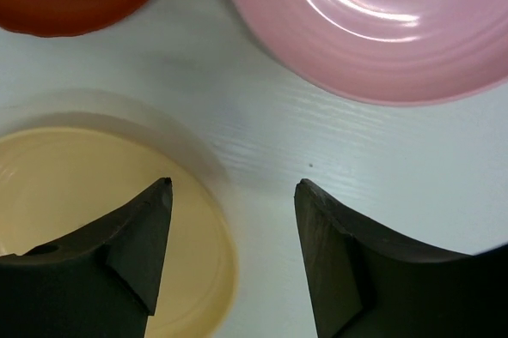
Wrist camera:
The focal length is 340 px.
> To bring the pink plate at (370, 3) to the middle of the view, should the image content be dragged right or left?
Left
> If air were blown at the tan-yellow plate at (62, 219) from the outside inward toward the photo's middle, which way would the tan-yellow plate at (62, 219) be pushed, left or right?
Right
